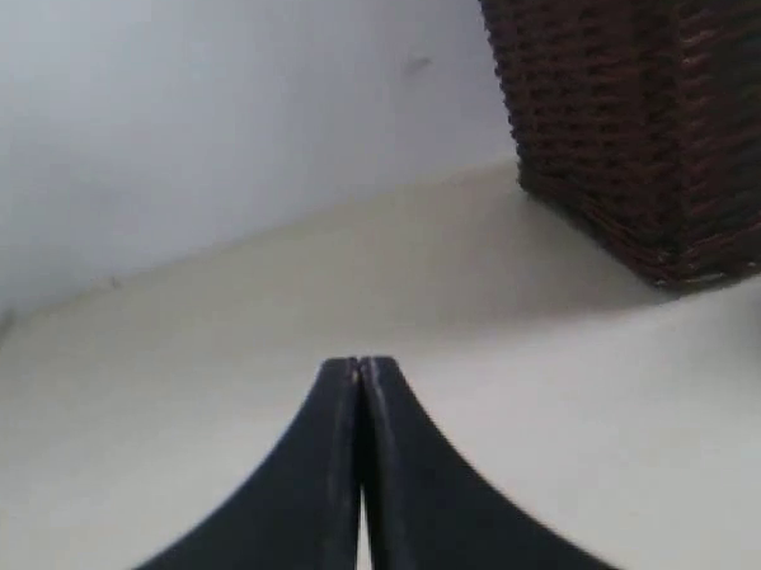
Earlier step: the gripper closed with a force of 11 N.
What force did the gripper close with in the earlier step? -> 11 N
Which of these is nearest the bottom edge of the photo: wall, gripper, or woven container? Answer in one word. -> Gripper
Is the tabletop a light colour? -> Yes, it is.
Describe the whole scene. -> A dark brown woven container stands on a pale, mostly empty surface, near a light wall. The dark pointed fingers of a gripper reach up from the bottom of the view, and a small part of a dark object shows at the right edge.
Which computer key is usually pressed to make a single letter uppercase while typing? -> The Shift key
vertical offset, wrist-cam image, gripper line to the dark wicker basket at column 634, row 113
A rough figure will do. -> Around 6 mm up, I think.
